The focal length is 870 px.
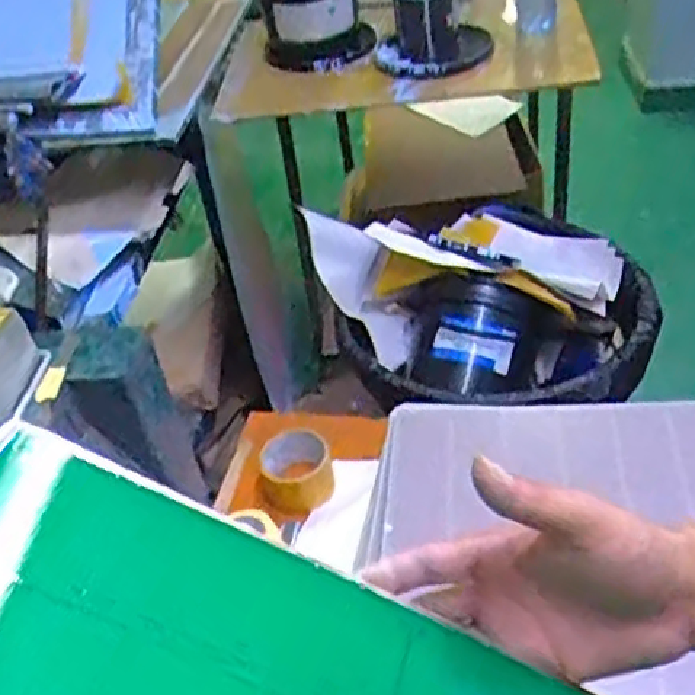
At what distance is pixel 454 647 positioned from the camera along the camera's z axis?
0.413 metres

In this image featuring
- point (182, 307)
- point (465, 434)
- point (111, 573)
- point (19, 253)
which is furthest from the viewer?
point (182, 307)

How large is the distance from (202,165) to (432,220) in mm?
449

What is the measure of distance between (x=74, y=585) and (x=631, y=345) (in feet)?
3.675

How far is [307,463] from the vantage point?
1.109 meters

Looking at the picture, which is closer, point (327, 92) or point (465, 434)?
point (465, 434)

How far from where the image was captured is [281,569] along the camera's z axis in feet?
1.312

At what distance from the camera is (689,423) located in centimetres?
102.4

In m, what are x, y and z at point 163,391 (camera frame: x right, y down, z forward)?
(-0.196, 0.047, 0.932)

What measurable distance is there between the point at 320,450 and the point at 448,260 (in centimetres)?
40.4

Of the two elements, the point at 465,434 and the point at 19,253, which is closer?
the point at 465,434

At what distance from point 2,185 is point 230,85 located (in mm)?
618

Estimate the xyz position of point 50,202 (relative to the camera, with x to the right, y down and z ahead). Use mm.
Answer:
(-483, -235, 1423)

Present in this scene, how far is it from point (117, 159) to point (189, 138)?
0.153 m

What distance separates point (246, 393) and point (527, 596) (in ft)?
5.163

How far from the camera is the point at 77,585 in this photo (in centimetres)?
36.0

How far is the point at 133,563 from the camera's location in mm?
376

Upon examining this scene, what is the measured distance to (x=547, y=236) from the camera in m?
1.525

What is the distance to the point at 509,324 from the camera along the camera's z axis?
133.9 centimetres

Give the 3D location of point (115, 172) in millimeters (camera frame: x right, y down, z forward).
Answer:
(-402, -304, 1514)

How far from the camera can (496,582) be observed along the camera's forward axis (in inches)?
16.27

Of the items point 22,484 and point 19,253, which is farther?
point 19,253

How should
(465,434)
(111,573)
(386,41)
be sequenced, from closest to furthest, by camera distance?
(111,573) < (465,434) < (386,41)
